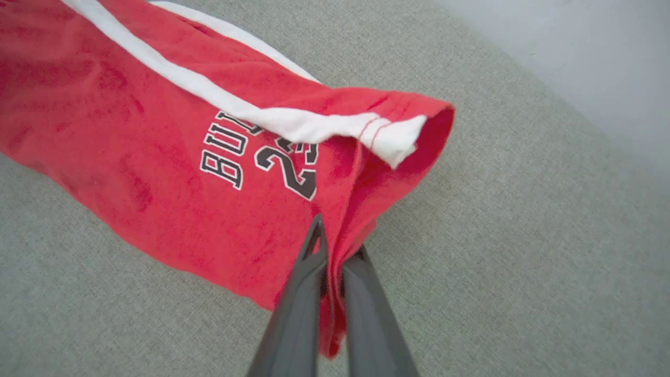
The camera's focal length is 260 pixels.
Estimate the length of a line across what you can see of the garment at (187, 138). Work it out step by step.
Physical span ≈ 15.0 cm
Endpoints: (132, 244), (243, 32)
Span in the image = √((243 − 132)² + (244 − 32)²) = 239 px
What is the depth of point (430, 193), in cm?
17.4
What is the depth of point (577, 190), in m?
0.19
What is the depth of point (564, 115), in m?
0.21
